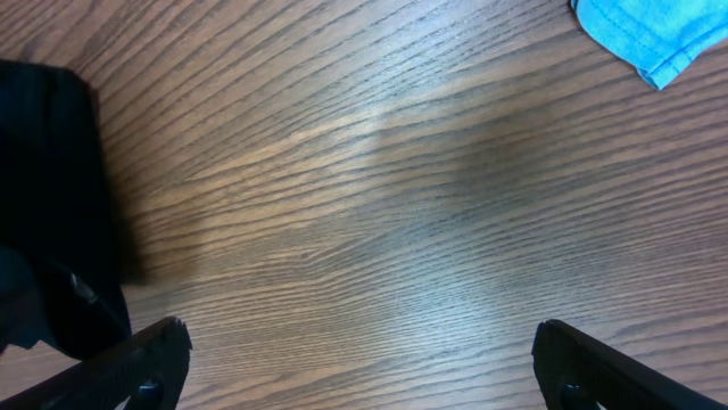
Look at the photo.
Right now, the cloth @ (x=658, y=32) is 17.9 centimeters from the gripper tips.
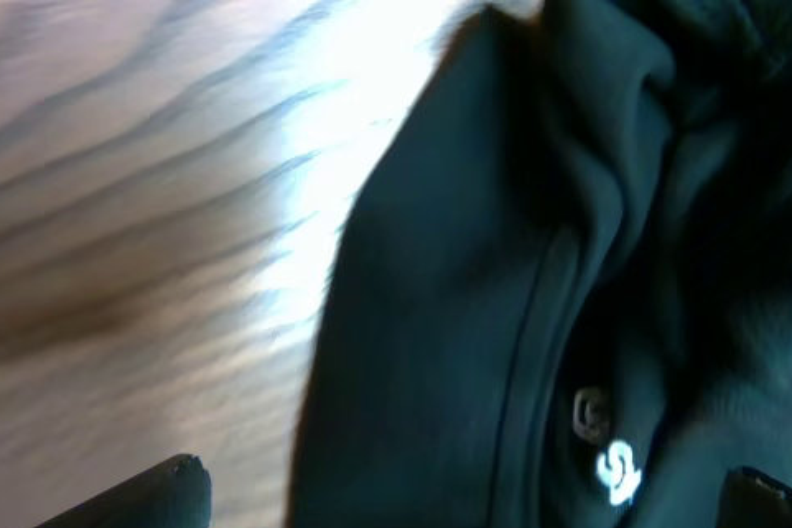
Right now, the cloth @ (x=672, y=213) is 9.3 centimeters from the gripper tips.
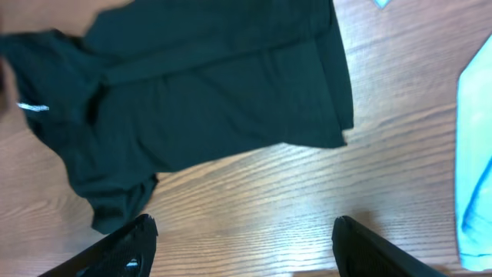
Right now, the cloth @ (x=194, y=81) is 31.4 centimeters from the gripper tips.
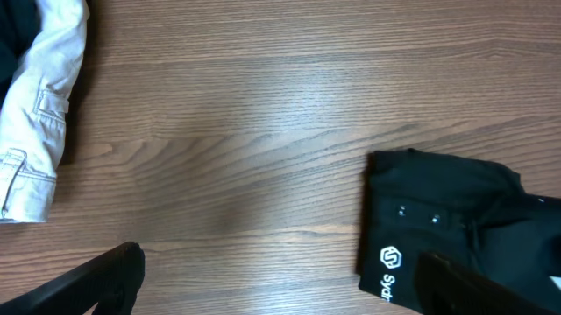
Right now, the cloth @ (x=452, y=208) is 31.0 centimeters from the gripper tips.
